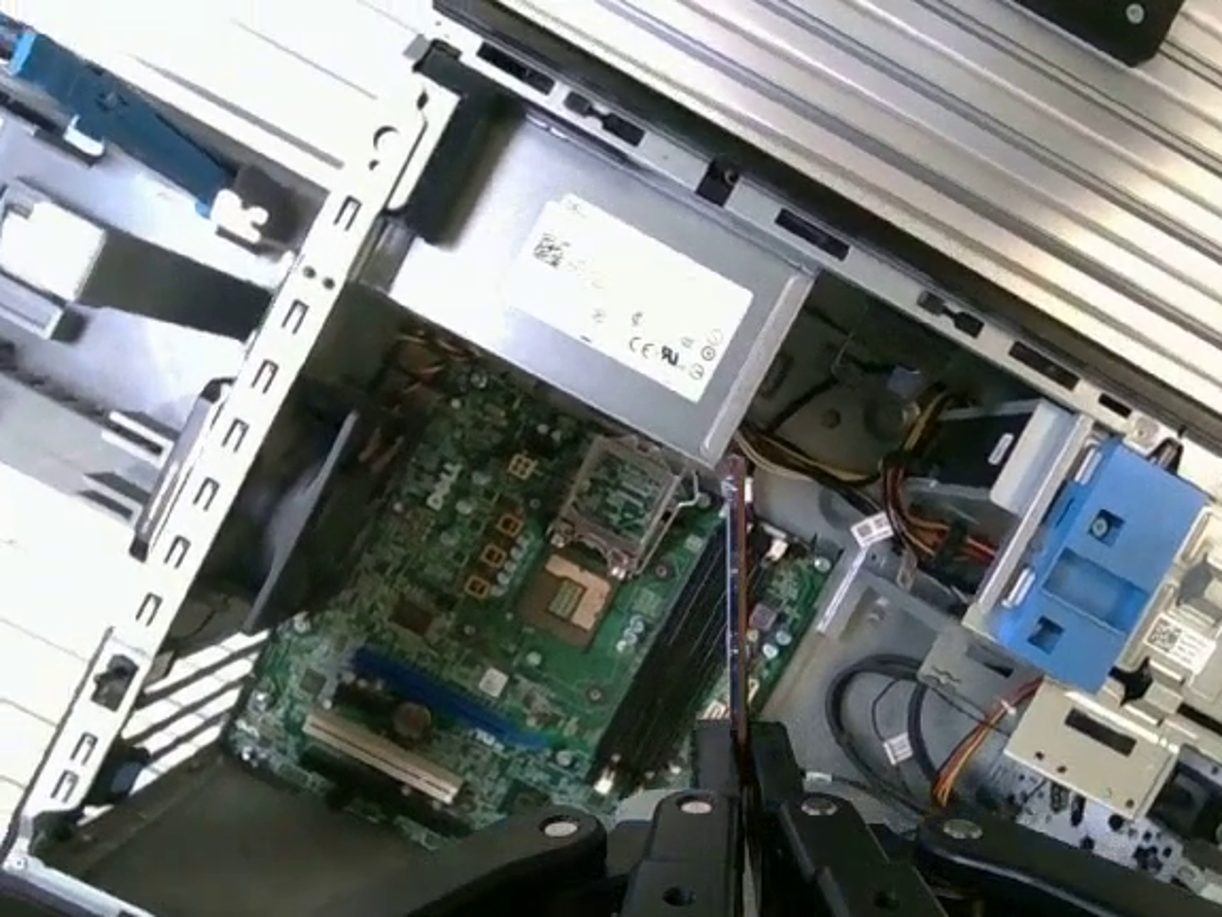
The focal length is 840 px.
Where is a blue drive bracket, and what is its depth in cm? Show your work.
Pixel: (1104, 555)
Endpoints: (1035, 667), (1153, 463)
Span in the image = √((1153 - 1035)² + (667 - 463)²) = 236 px
True span ≈ 8.2 cm
Depth = focal length · true span / span in the image = 840 · 8.2 / 236 = 29.2 cm
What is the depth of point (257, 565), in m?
0.300
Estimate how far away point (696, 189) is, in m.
0.280
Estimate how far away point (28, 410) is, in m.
0.425
